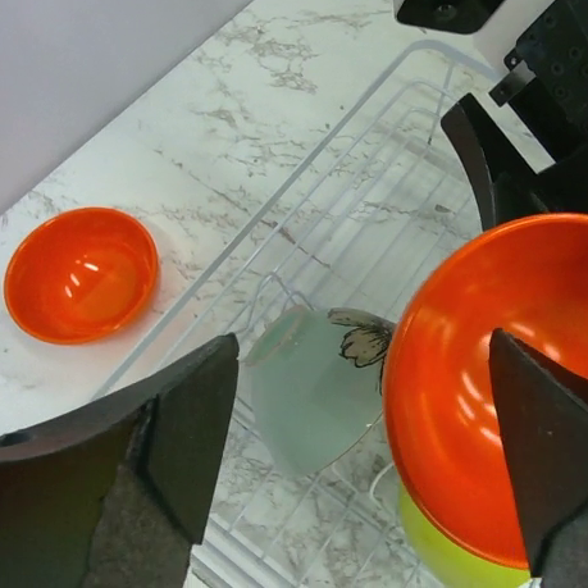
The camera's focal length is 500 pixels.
- For the orange bowl near (83, 273) to be deleted by the crop, which half of the frame should be trimmed off, left or right?
- left
- Pulling the orange bowl near (83, 273) toward the side edge of the photo it's farthest from: left or right?
- right
- Suppose the right side of the image were blacked out. Would the part of the yellow-green bowl near (451, 563) be hidden?
- yes
- To push the yellow-green bowl near (451, 563) aside, should the gripper travel along the left or right part of the frame?
- right
